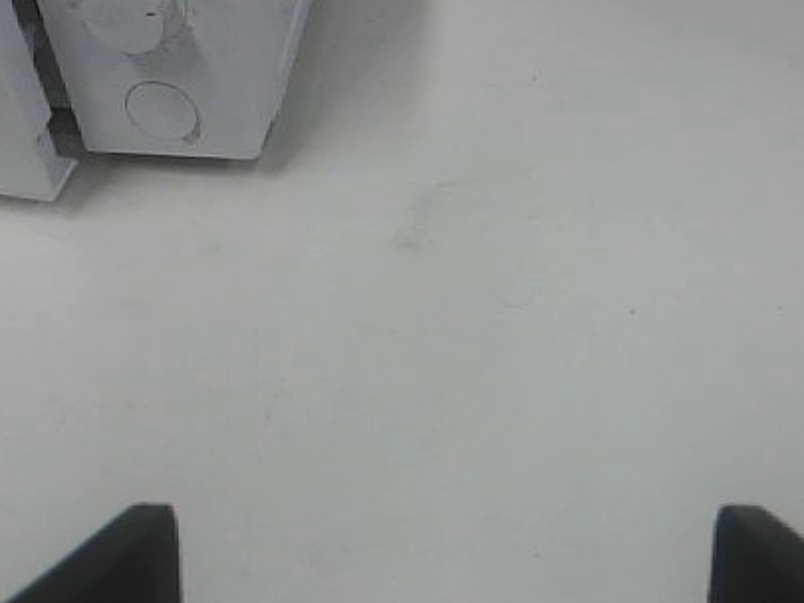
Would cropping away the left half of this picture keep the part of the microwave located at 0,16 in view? no
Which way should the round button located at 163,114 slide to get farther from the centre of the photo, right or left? left
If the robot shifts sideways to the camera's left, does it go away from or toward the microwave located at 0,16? toward
